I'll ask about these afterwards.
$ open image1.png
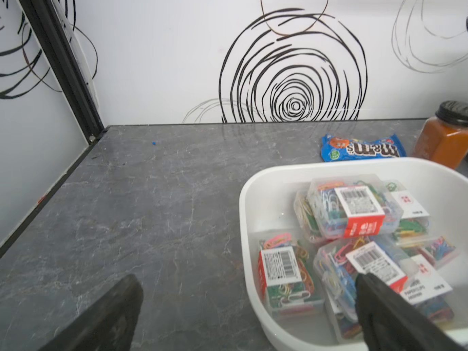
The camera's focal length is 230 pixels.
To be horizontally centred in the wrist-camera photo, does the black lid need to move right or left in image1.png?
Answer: Left.
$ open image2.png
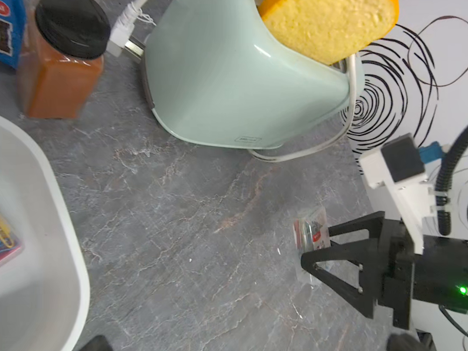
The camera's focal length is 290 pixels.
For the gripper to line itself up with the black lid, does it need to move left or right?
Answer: Left.
